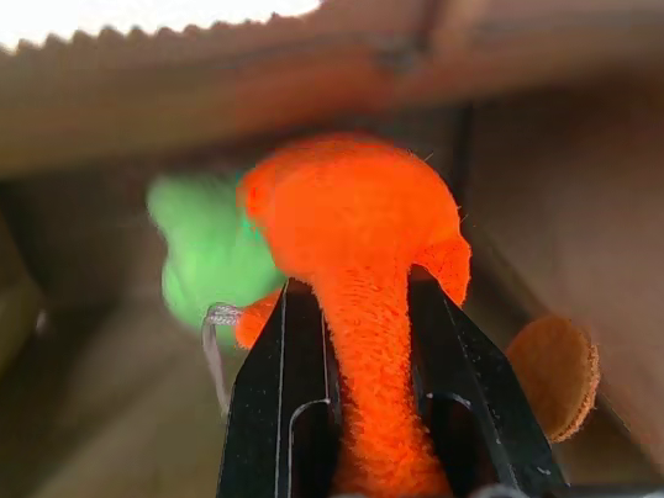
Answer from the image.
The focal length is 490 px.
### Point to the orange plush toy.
(351, 228)

